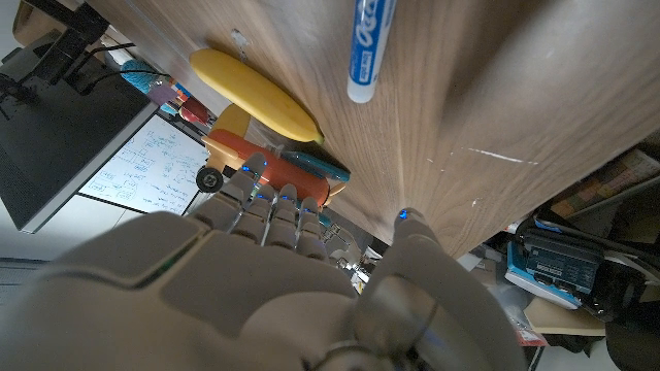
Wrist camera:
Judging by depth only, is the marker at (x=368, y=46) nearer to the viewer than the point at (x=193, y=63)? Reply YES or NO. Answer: YES
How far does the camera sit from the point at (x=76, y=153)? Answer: around 20.8 inches
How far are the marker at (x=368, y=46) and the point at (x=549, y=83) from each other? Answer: around 3.0 inches
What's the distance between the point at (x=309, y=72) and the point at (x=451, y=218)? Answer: around 9.3 inches
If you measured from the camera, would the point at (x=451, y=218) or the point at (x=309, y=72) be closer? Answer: the point at (x=309, y=72)
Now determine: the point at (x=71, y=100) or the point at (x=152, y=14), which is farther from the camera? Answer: the point at (x=71, y=100)
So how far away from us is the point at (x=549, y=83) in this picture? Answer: around 3.7 inches
